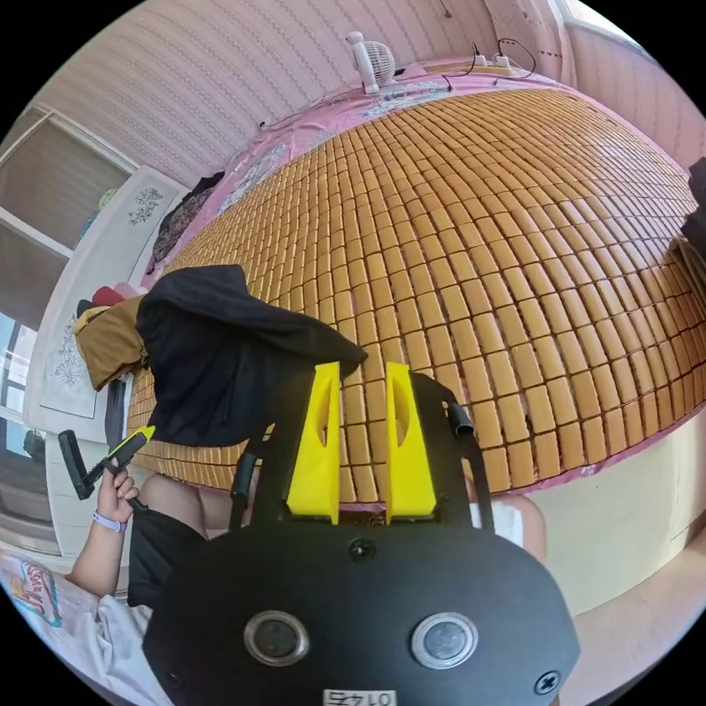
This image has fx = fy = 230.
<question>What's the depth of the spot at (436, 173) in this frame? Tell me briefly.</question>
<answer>Depth: 0.274 m.</answer>
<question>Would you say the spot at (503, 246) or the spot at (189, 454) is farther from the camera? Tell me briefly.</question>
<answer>My answer is the spot at (189, 454).</answer>
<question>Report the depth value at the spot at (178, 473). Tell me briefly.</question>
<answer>The spot at (178, 473) sits about 0.339 m away.</answer>
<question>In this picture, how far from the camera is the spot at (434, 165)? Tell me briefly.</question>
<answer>Around 0.282 m.</answer>
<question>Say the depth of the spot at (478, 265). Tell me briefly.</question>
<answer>Estimated at 0.206 m.</answer>
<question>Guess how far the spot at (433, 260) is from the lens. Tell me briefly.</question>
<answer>The spot at (433, 260) sits about 0.232 m away.</answer>
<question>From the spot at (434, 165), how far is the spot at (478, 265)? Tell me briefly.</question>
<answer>0.214 m or so.</answer>
